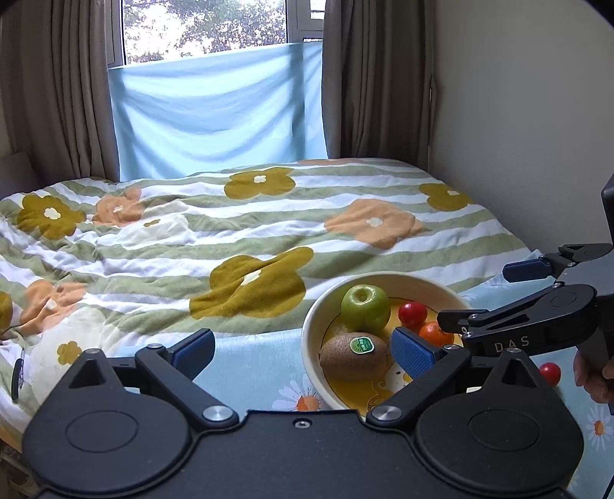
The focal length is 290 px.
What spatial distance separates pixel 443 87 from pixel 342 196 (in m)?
0.834

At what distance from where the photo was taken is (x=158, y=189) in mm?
988

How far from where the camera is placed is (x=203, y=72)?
1.106 meters

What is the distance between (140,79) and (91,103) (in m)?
0.273

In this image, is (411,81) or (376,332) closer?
(376,332)

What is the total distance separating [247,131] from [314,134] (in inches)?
14.18

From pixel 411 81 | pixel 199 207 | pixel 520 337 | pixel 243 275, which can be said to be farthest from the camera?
pixel 411 81

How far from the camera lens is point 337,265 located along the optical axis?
0.660m

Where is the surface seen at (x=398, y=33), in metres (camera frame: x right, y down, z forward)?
(0.466, -1.123, 0.979)

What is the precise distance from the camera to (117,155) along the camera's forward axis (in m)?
1.204

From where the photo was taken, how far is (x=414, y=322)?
292mm

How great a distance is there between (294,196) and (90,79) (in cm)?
116.2

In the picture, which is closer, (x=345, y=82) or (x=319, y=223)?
(x=319, y=223)

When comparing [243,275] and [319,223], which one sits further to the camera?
[319,223]

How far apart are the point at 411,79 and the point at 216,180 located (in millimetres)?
1075

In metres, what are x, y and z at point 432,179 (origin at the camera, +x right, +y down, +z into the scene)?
(0.572, -0.383, 1.125)

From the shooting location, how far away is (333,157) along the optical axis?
1437 millimetres

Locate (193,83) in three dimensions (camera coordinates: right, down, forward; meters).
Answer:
(-0.535, -0.902, 1.128)

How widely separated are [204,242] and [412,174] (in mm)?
914

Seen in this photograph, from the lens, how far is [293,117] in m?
1.365

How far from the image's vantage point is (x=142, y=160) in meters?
1.291

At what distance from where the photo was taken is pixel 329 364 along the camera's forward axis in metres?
0.248

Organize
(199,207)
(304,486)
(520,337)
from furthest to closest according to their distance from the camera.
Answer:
(199,207), (520,337), (304,486)
